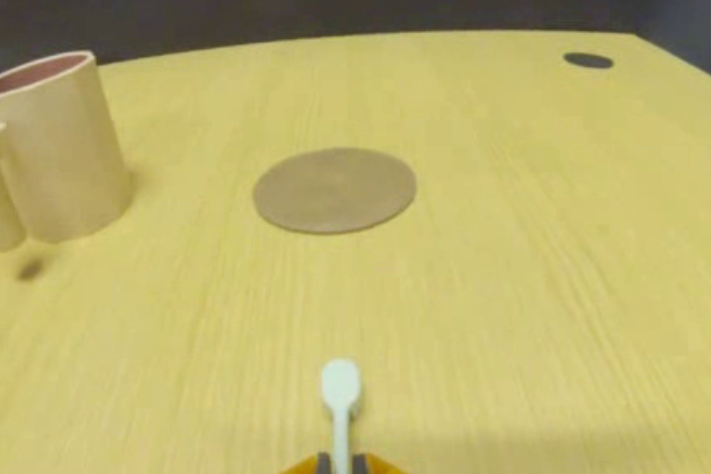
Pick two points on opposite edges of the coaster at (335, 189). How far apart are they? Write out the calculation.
Real size ≈ 9.3 cm
Edges: (254, 190), (416, 190)
Apparent size = 416 - 254 = 162 px
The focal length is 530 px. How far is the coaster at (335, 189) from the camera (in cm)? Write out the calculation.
Distance = focal length · real size / apparent size = 530 · 9.3 / 162 = 30.4 cm
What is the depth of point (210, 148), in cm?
35.7
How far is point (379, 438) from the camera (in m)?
0.160
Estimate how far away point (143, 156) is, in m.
0.356
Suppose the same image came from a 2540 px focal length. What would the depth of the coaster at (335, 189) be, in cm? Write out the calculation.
Distance = focal length · real size / apparent size = 2540 · 9.3 / 162 = 145.8 cm
